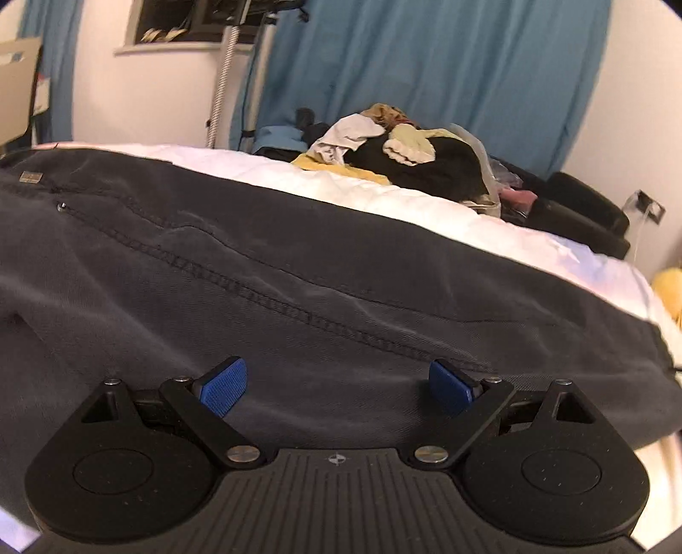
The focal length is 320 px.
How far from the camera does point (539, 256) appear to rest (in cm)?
42.0

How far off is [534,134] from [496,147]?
26.9 centimetres

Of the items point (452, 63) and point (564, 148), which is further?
point (564, 148)

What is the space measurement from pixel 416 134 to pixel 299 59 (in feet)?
1.940

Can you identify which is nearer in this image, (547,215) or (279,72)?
(547,215)

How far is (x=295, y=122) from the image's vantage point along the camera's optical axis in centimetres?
125.7

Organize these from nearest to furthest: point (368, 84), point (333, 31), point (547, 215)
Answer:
point (547, 215) < point (333, 31) < point (368, 84)

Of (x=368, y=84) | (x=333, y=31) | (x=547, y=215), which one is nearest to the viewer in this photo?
(x=547, y=215)

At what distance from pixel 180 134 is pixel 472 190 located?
4.198 feet

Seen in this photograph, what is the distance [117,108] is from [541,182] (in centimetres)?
225.3

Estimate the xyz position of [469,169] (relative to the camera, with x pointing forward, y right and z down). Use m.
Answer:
(1.025, 0.484, -0.416)

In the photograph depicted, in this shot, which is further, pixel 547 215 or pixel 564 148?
pixel 564 148

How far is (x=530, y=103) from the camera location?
4.018ft

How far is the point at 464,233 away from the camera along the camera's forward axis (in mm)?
389

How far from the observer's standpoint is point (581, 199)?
121.4 cm

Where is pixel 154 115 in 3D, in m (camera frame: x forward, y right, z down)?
(1.156, -0.846, -0.791)

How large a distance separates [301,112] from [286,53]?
281 millimetres

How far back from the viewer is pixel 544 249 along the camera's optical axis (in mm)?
449

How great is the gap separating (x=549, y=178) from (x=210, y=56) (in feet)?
6.245

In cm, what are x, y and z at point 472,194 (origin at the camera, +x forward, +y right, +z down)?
(103.8, 49.1, -32.6)

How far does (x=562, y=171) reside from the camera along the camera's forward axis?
1.440 m

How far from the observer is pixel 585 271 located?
0.448m

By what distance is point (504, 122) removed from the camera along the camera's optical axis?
51.30 inches
